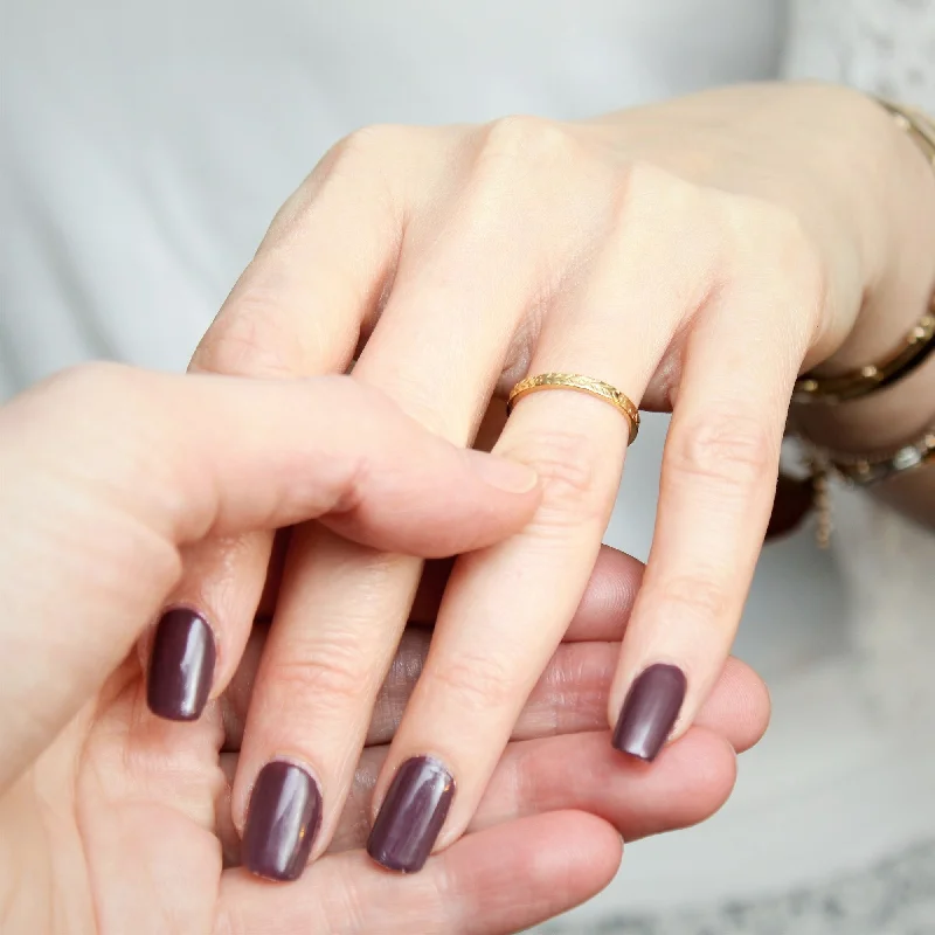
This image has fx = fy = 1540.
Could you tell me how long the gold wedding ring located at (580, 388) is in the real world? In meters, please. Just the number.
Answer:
0.019
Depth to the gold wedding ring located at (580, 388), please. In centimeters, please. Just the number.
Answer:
23.9
